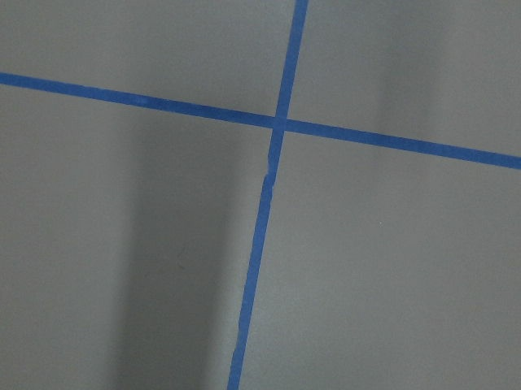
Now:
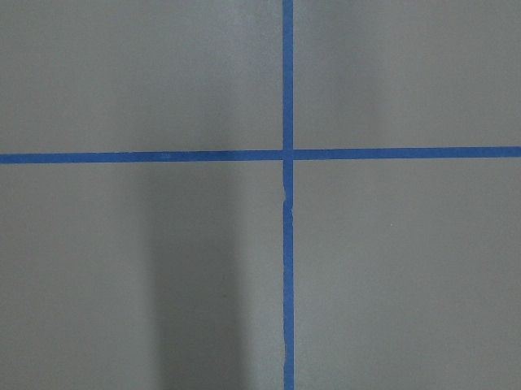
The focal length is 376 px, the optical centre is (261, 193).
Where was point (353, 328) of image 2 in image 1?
[316, 327]
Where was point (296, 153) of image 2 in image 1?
[289, 124]
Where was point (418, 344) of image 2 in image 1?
[383, 357]
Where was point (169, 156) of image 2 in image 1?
[146, 101]
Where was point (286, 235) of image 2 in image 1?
[261, 213]
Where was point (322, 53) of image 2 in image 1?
[341, 11]
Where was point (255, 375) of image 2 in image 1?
[200, 357]
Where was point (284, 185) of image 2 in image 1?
[269, 157]
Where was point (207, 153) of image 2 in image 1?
[188, 105]
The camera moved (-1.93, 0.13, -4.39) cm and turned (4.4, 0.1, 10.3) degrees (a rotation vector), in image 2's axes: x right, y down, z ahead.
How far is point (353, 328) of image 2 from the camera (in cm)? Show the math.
Same point in image 1: (316, 327)
Lens distortion: small
With the camera's turn undone = (316, 327) rotated by (-4.4, -0.1, -10.3) degrees = (343, 348)
Shift in y = 348 - 328 = 20 px
Pixels from centre = 348 - 193 = 155 px
Depth = (focal length * move down - pixels from centre * move ahead) / shift = (376 * 0.13 - 155 * (-4.39)) / 20 = (48.88 - (-680.45)) / 20 = 729.33 / 20 = 36.5 cm
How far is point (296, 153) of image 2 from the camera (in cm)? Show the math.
Same point in image 1: (289, 124)
Lens distortion: small
With the camera's turn undone = (289, 124) rotated by (-4.4, -0.1, -10.3) degrees = (278, 150)
Shift in x = 278 - 296 = -18 px
Pixels from centre = 278 - 261 = 17 px
Depth = (focal length * move right - pixels from centre * move ahead) / shift = (376 * (-1.93) - 17 * (-4.39)) / (-18) = (-725.68 - (-74.63)) / (-18) = -651.05 / (-18) = 36.2 cm
